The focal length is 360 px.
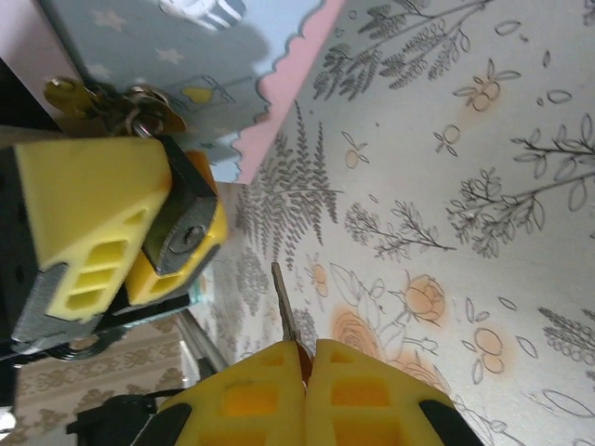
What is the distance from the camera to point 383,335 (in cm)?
15.3

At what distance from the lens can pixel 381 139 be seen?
0.14 meters

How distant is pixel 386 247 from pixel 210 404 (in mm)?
98

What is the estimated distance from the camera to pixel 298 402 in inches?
2.52

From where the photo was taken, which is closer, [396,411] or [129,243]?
[396,411]

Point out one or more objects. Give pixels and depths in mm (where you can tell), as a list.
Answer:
- pale blue tin (186, 47): 89 mm
- key (284, 311)
- padlock (183, 232): 102 mm

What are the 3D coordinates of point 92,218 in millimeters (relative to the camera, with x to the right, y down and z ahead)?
(-51, -1, 88)

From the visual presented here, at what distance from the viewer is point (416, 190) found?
0.13 m

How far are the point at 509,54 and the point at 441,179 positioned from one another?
0.04 meters

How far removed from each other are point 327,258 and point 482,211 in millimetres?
91

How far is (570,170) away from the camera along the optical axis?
0.08m

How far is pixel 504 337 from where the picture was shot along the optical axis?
104mm

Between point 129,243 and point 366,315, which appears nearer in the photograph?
point 129,243

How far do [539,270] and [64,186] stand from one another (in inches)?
4.82

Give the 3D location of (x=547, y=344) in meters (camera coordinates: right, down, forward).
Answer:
(0.064, 0.032, 0.093)

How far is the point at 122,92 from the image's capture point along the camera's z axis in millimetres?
97

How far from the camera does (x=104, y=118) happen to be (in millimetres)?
103

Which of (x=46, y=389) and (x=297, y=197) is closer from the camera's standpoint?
(x=297, y=197)
